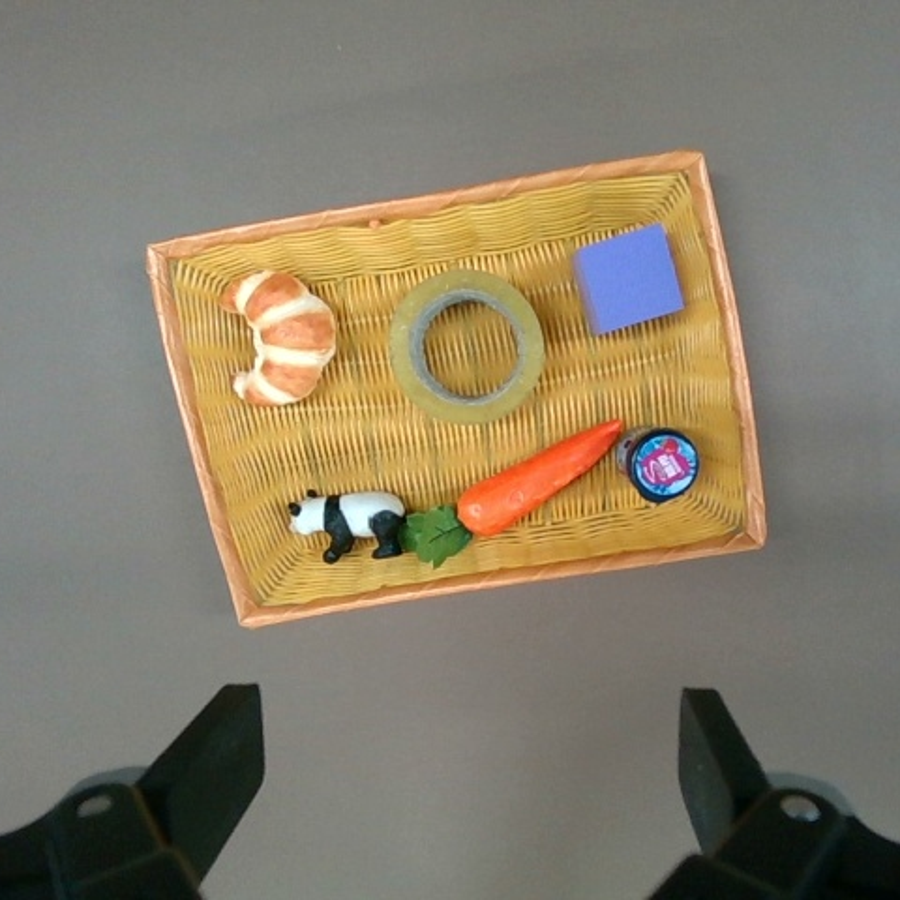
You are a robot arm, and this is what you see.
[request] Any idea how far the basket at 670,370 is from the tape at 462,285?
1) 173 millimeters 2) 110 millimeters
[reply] 1)
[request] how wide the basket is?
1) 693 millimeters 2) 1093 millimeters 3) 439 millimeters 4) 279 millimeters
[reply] 4)
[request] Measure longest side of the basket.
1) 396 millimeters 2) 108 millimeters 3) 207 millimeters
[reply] 1)
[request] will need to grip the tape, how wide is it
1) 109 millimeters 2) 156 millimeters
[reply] 1)
